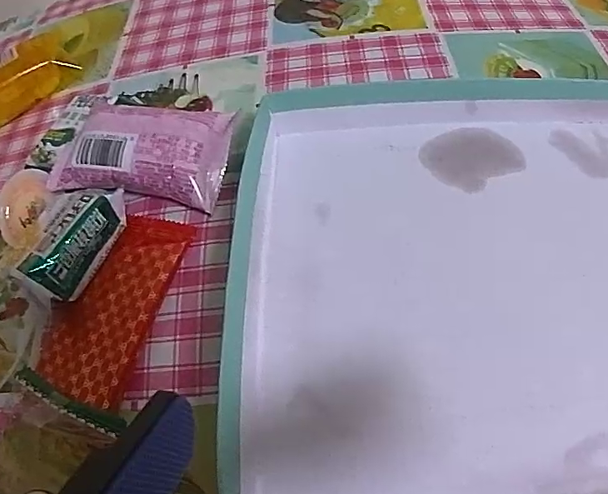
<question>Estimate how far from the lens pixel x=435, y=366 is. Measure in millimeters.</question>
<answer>Depth: 205 millimeters.</answer>
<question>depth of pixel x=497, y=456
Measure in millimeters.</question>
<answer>About 179 millimeters.</answer>
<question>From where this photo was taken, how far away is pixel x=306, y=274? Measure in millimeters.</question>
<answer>The camera is 240 millimeters from pixel x=306, y=274.</answer>
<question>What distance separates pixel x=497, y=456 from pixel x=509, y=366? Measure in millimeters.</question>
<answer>39 millimeters</answer>
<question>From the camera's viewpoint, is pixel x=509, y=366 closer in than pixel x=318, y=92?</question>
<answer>Yes.</answer>
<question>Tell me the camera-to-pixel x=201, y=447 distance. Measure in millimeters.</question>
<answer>Estimated at 205 millimeters.</answer>
